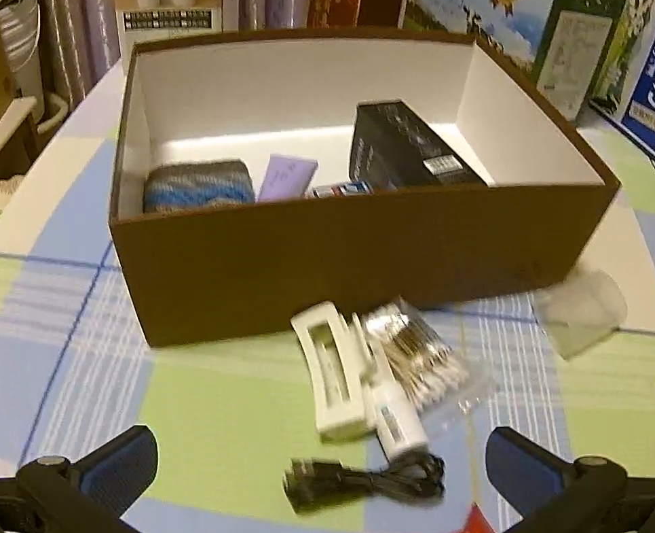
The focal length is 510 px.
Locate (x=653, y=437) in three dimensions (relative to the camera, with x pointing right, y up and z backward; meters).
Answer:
(0.255, -0.127, -0.317)

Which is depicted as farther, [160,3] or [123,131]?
[160,3]

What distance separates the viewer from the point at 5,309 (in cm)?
34.7

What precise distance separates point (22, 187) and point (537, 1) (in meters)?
0.567

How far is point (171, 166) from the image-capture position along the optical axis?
1.395 ft

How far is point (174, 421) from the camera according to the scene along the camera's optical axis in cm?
30.4

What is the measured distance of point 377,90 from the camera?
0.504 metres

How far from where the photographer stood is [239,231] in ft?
0.903

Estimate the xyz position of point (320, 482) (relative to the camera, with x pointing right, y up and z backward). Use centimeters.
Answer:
(-0.4, -12.0, -26.5)

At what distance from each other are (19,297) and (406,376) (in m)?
0.308

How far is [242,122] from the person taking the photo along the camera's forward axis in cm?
49.5

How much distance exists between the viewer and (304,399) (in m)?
0.324

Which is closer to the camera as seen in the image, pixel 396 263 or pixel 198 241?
pixel 198 241

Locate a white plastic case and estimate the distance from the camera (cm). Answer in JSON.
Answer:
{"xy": [329, 370], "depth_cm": 31.6}

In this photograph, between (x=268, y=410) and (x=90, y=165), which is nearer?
(x=268, y=410)

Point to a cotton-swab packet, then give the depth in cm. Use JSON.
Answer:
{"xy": [421, 353], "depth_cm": 33.0}

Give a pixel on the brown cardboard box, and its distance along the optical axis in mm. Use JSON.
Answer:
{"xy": [356, 268], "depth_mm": 324}

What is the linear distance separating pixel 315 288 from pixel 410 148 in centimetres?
13.9

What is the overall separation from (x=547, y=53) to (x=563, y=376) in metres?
0.355

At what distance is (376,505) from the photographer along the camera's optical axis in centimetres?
27.7
